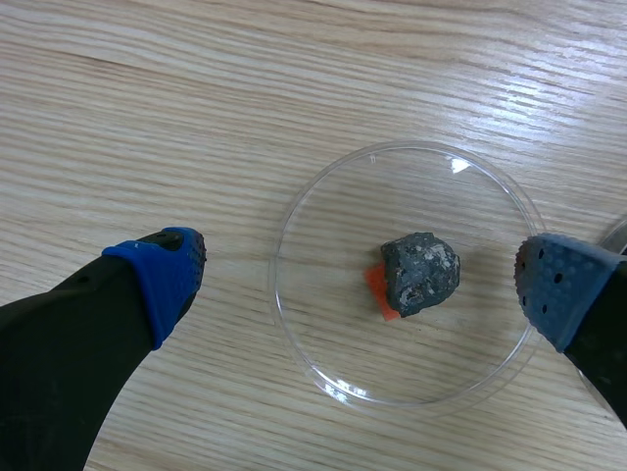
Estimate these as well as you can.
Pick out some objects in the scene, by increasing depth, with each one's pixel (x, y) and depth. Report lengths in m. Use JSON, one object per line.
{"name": "dark gray rock", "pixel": [422, 270], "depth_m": 0.119}
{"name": "orange square piece", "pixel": [374, 277], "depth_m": 0.138}
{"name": "clear petri dish", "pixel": [451, 356], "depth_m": 0.138}

